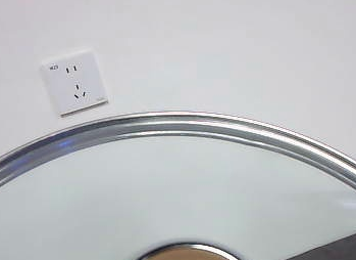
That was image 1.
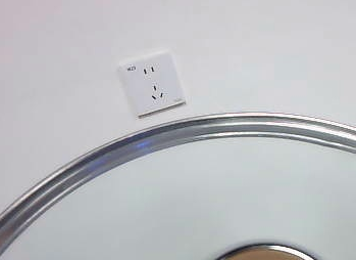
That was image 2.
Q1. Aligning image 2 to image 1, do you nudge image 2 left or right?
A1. Left

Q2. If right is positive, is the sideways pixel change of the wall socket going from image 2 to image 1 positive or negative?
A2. Negative

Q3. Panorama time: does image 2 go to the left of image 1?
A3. Yes

